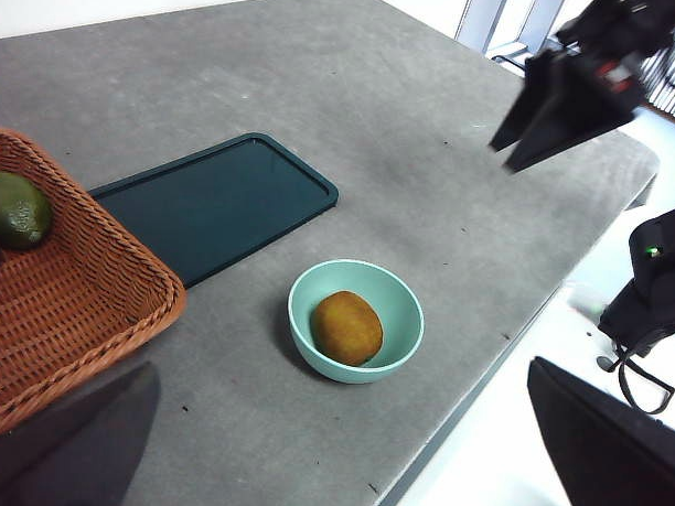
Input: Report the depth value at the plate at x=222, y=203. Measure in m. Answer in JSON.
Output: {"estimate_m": 0.569}
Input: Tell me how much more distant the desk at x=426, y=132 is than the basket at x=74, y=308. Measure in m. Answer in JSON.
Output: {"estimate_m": 0.349}
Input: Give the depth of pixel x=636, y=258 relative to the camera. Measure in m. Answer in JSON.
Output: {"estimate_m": 0.488}
